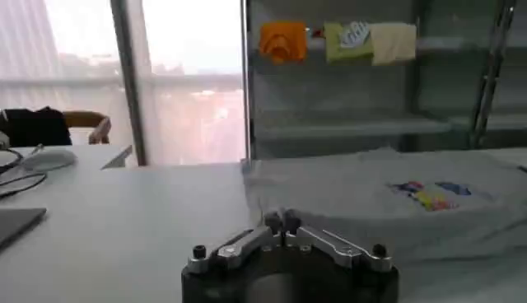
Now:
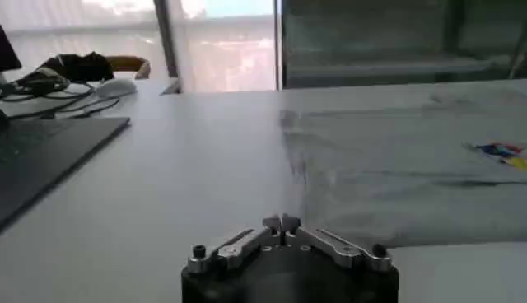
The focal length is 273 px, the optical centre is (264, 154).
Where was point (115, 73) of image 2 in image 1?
[71, 130]
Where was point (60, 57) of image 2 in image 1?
[5, 112]
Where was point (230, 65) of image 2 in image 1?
[197, 121]
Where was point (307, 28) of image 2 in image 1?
[275, 87]
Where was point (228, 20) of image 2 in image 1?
[196, 78]
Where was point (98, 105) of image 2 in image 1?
[15, 185]
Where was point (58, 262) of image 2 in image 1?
out of view
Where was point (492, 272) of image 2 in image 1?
out of view
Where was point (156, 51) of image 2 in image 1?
[119, 106]
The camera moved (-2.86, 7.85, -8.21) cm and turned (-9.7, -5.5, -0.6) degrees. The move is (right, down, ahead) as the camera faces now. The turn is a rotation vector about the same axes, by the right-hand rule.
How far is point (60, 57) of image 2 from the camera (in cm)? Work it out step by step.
In image 1: (5, 112)
Lens distortion: small
Corrected for the turn = (5, 112) rotated by (9.7, 5.5, 0.6) degrees = (43, 66)
Parallax in x = 43 - 60 = -17 px
Pixels from centre = 43 - 264 = -221 px
Depth = (focal length * move right - pixels from centre * move ahead) / parallax = (273 * (-2.86) - (-221) * (-8.21)) / (-17) = (-780.78 - 1814.41) / (-17) = -2595.19 / (-17) = 152.7 cm
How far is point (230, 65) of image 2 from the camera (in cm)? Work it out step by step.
In image 1: (197, 121)
Lens distortion: small
Corrected for the turn = (197, 121) rotated by (9.7, 5.5, 0.6) degrees = (223, 73)
Parallax in y = 73 - 65 = 8 px, too small to triangulate
Depth by eye: about 177.7 cm
